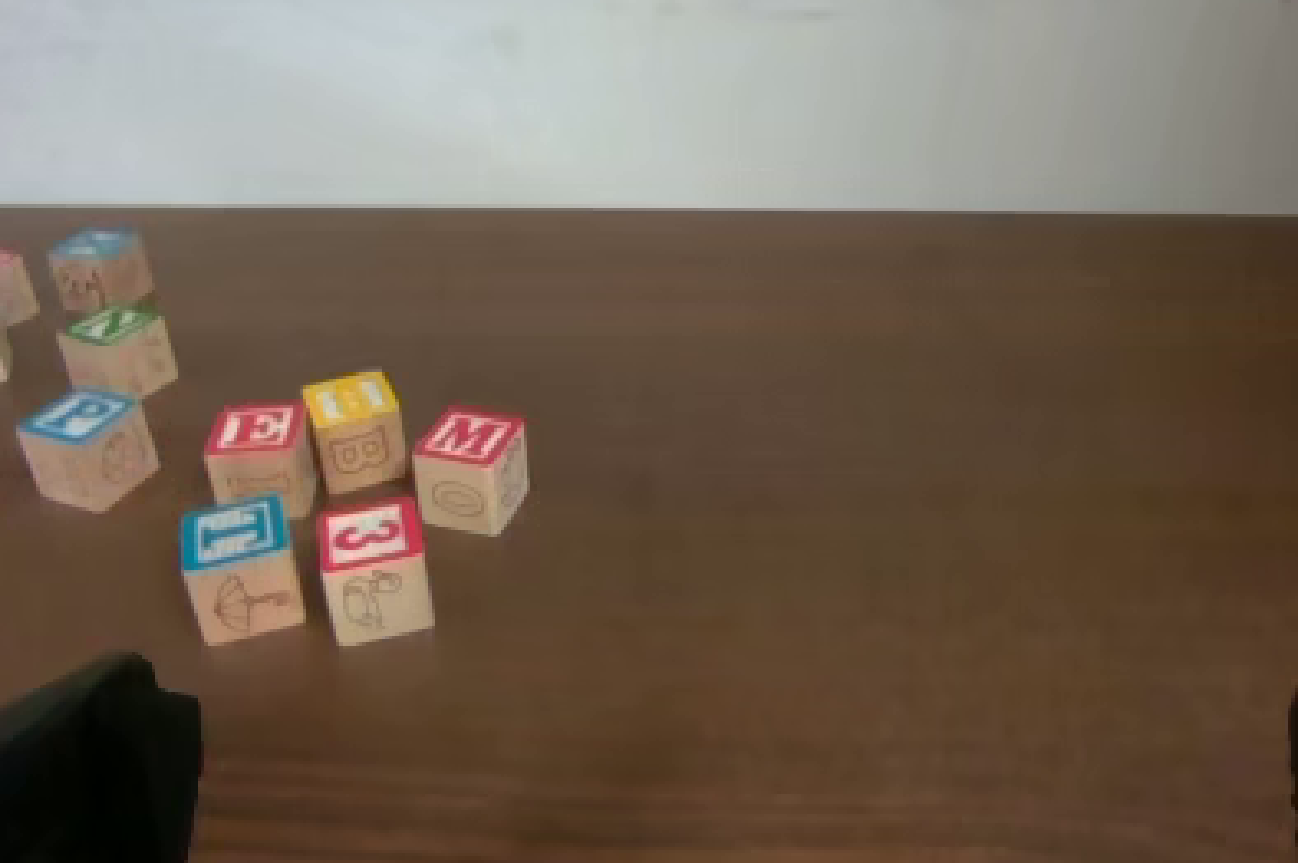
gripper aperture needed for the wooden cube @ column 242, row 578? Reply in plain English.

Probably around 3.1 centimetres.

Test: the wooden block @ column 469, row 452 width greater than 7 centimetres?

nope

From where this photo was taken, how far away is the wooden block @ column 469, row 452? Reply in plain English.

Roughly 36.7 centimetres.

